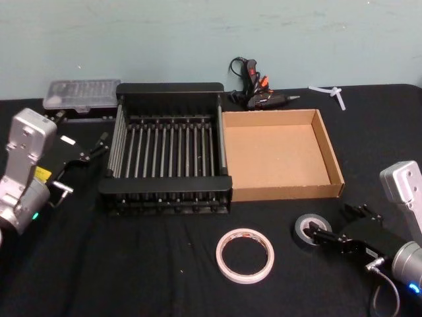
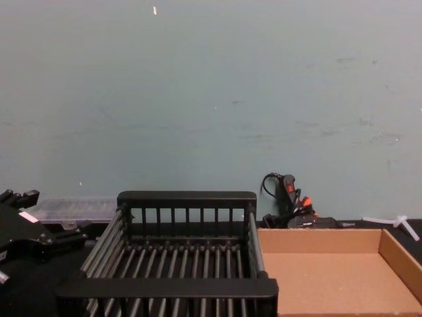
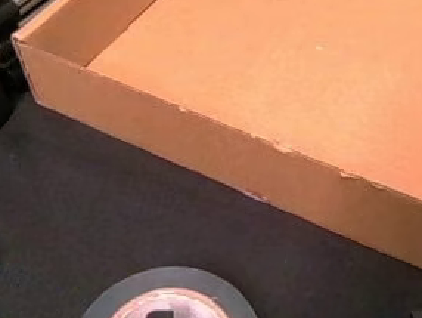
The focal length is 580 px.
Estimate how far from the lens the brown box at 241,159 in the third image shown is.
8.9 in
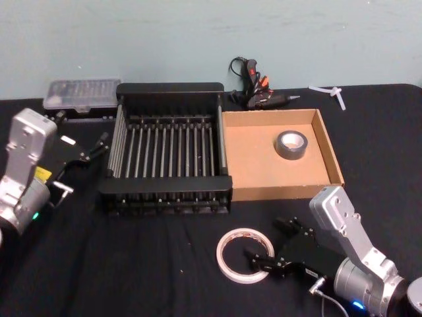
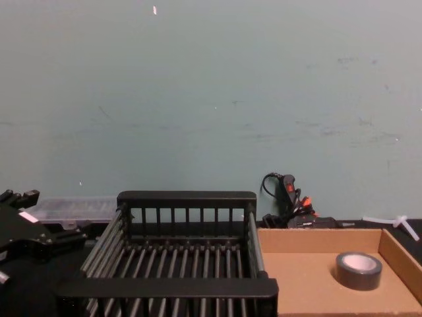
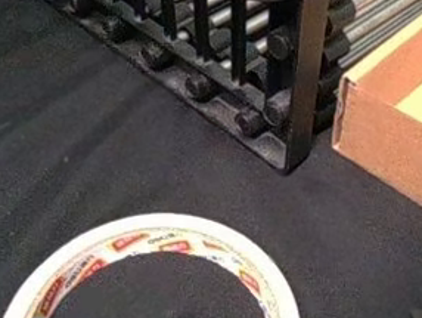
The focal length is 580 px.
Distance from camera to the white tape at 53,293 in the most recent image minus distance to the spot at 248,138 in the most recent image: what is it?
-1.9 in
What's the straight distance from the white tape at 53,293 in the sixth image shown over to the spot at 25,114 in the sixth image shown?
4.0 in
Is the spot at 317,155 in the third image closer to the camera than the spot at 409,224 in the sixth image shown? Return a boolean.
false
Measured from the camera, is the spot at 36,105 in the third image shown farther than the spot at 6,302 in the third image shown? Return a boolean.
true
